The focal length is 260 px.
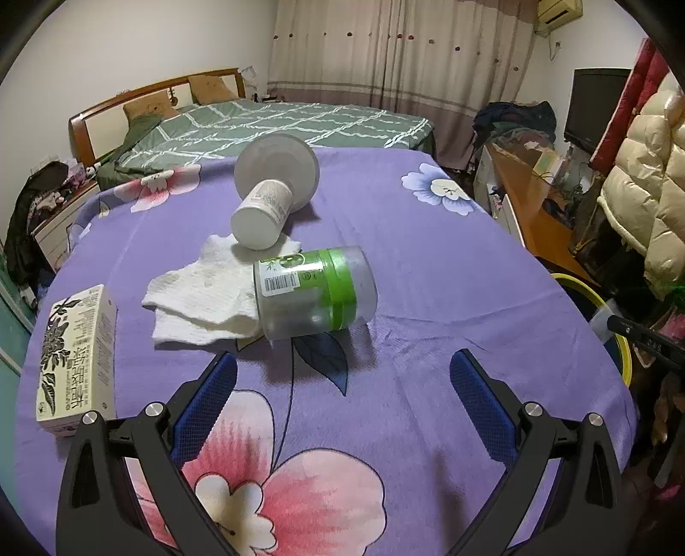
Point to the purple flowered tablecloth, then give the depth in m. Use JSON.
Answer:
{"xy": [428, 278], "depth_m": 0.227}

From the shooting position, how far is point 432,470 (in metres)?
0.115

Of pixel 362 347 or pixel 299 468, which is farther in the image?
pixel 362 347

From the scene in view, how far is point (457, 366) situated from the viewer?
4.10 inches

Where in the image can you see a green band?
(315, 293)

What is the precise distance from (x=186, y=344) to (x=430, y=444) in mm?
176

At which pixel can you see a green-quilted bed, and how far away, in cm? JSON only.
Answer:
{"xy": [278, 124], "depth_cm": 137.4}

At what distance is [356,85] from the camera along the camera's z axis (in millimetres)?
2358

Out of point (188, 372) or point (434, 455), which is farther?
point (188, 372)

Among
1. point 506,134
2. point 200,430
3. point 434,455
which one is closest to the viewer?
point 200,430

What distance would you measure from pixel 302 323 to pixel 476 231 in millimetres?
249

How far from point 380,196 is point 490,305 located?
0.196m

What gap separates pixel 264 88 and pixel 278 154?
3431 millimetres

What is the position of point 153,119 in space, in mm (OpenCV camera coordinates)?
(-1348, -1173, 1267)

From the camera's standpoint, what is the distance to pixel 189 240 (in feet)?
0.816

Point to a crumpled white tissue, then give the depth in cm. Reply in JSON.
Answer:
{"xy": [201, 295], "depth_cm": 18.8}

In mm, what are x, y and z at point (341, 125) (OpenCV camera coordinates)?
(11, -920, 1347)

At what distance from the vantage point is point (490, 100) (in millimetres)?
1958

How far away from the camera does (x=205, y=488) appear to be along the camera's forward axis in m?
0.098

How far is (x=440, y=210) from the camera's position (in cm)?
31.7

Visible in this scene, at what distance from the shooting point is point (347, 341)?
0.583 ft

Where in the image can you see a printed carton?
[77,355]

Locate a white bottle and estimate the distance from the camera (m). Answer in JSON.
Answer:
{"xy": [261, 216], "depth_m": 0.213}
